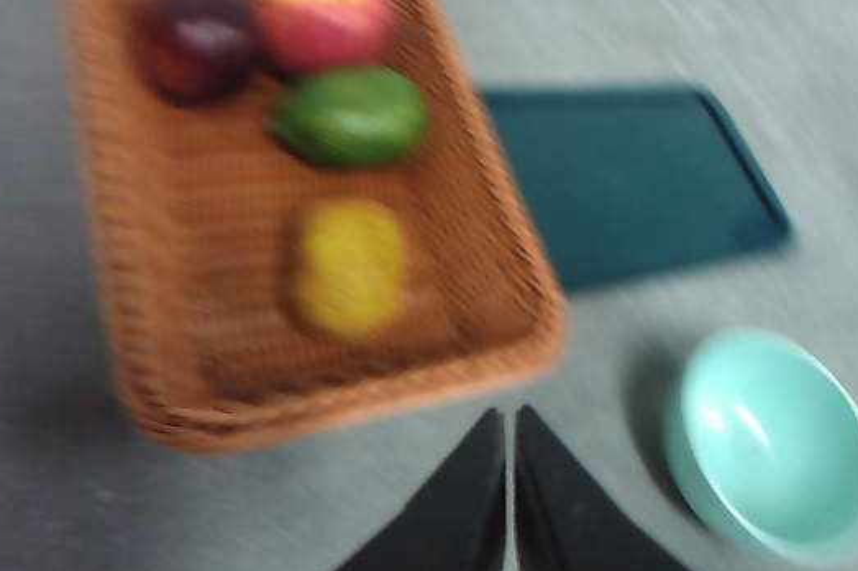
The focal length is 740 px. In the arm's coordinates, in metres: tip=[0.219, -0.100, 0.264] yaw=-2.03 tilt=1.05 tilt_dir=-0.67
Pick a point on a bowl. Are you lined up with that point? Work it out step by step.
Bowl: at (780, 442)
Spot straight below the gripper: below the image
Error right in the image ≈ 0.255 m
Error up in the image ≈ 0.129 m
Image right, in the arm's axes = (cos(yaw), sin(yaw)) = (cos(-2.03), sin(-2.03)) = (-0.443, -0.896)
Image up, in the arm's axes = (-sin(yaw), cos(yaw)) = (0.896, -0.443)
Move = error right * image right + error up * image up = 0.255 * (-0.443, -0.896) + 0.129 * (0.896, -0.443) = (0.003, -0.286) m
Target = tip + move = (0.219, -0.100) + (0.003, -0.286) = (0.222, -0.386) m
Distance to move = sqrt(0.003^2 + (-0.286)^2) = 0.286 m
Lined up (within 0.02 m)? 0.286 >= 0.02, so no
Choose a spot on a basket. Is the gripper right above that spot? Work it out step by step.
Basket: at (302, 406)
Spot straight below the gripper: below the image
Error right in the image ≈ -0.027 m
Error up in the image ≈ 0.079 m
Image right, in the arm's axes = (cos(yaw), sin(yaw)) = (cos(-2.03), sin(-2.03)) = (-0.443, -0.896)
Image up, in the arm's axes = (-sin(yaw), cos(yaw)) = (0.896, -0.443)
Move = error right * image right + error up * image up = -0.027 * (-0.443, -0.896) + 0.079 * (0.896, -0.443) = (0.083, -0.011) m
Target = tip + move = (0.219, -0.100) + (0.083, -0.011) = (0.302, -0.111) m
Distance to move = sqrt(0.083^2 + (-0.011)^2) = 0.084 m
Lined up (within 0.02 m)? 0.084 >= 0.02, so no
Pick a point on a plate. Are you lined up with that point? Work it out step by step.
Plate: at (632, 176)
Spot straight below the gripper: below the image
Error right in the image ≈ 0.171 m
Error up in the image ≈ 0.312 m
Image right, in the arm's axes = (cos(yaw), sin(yaw)) = (cos(-2.03), sin(-2.03)) = (-0.443, -0.896)
Image up, in the arm's axes = (-sin(yaw), cos(yaw)) = (0.896, -0.443)
Move = error right * image right + error up * image up = 0.171 * (-0.443, -0.896) + 0.312 * (0.896, -0.443) = (0.204, -0.291) m
Target = tip + move = (0.219, -0.100) + (0.204, -0.291) = (0.423, -0.391) m
Distance to move = sqrt(0.204^2 + (-0.291)^2) = 0.355 m
Lined up (within 0.02 m)? 0.355 >= 0.02, so no
